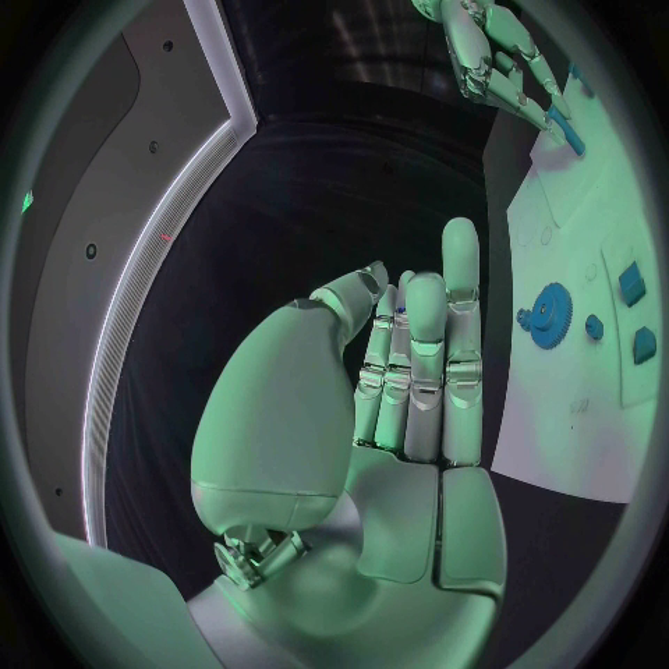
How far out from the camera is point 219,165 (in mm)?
1000

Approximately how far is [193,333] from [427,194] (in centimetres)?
112.4

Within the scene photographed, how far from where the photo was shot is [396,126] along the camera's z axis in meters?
0.763

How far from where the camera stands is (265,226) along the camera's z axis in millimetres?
761

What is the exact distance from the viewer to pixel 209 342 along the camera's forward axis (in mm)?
706

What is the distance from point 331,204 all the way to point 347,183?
11.6cm

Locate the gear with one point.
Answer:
(548, 307)

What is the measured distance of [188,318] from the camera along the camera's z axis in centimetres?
76.4

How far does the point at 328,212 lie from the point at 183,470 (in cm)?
110.3

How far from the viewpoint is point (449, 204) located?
60.6 centimetres

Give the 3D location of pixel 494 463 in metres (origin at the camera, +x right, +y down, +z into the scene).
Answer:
(0.204, 0.133, 0.177)

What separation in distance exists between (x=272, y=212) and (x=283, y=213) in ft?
0.215

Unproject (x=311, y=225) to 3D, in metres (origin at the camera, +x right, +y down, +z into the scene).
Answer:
(-0.102, -0.350, 0.704)

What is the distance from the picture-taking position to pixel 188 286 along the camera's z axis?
0.813m

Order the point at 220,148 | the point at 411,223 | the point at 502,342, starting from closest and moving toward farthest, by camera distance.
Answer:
the point at 502,342, the point at 411,223, the point at 220,148

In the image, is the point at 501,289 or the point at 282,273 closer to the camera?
the point at 501,289

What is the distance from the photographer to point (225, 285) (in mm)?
746

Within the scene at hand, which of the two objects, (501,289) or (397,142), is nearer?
(501,289)
